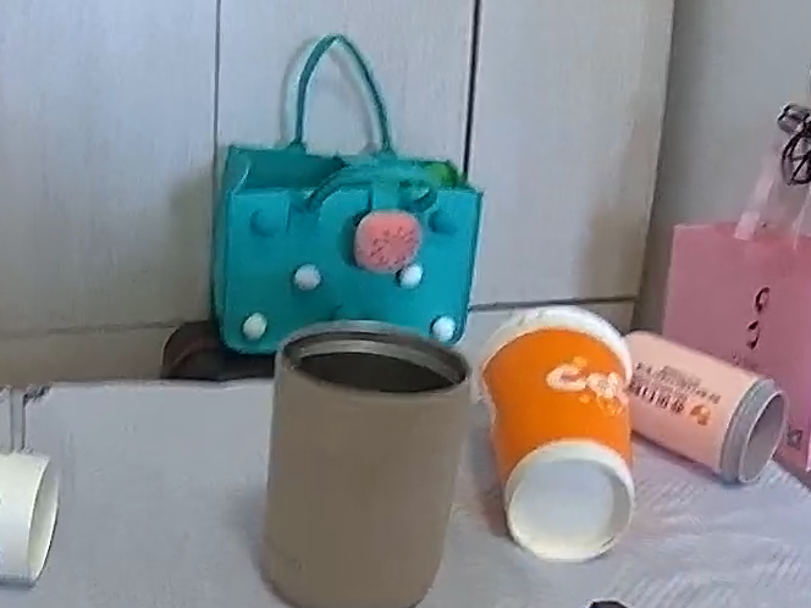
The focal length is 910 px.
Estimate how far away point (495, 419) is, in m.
0.46
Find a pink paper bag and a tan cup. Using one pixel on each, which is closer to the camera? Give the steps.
Pink paper bag: at (771, 327), depth ≈ 98.1 cm
Tan cup: at (362, 474), depth ≈ 32.4 cm
Comparison: 32.4 < 98.1
Closer to the camera: tan cup
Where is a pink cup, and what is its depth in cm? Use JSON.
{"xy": [710, 407], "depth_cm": 46.8}
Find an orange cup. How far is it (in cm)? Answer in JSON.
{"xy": [557, 437], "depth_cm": 39.4}
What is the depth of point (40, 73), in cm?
99.2
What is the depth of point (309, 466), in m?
0.33
